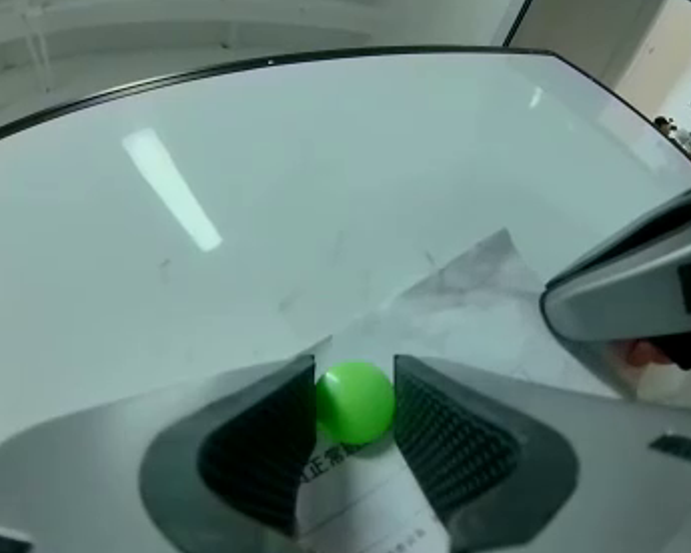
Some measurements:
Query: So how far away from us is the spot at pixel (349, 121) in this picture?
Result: I'd say 0.198 metres.
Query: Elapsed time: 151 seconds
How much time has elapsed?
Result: 151 seconds
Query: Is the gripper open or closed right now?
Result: Partly open, around a green object
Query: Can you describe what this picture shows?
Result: A gripper's two dark textured jaws are around a round green object in front of a glossy white board, with a sheet of printed paper and part of another grey device nearby.
